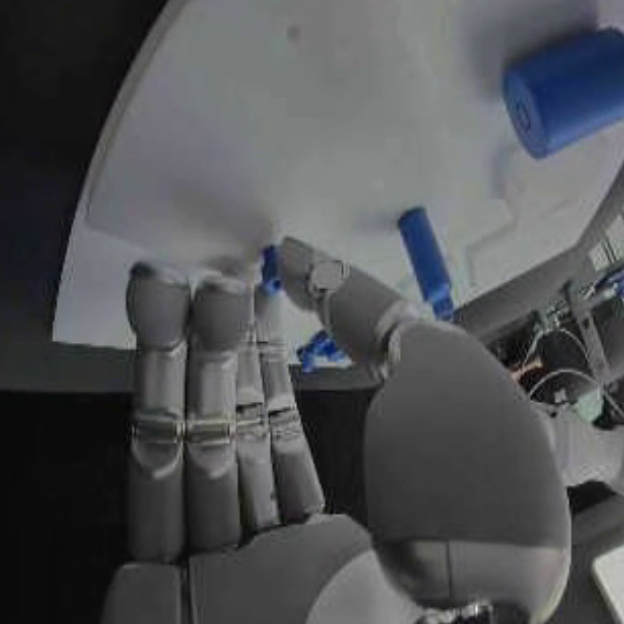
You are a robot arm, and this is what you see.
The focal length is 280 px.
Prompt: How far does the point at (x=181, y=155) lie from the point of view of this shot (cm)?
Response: It's about 8.0 cm away.

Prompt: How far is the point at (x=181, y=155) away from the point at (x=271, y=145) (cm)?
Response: roughly 3.0 cm

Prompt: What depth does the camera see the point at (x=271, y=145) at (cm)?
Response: It's roughly 9.0 cm from the lens.

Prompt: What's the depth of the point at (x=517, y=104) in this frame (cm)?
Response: Somewhere near 8.1 cm.

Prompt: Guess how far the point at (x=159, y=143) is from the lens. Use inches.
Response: About 2.9 in from the camera.

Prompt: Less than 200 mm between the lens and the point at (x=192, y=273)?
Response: yes

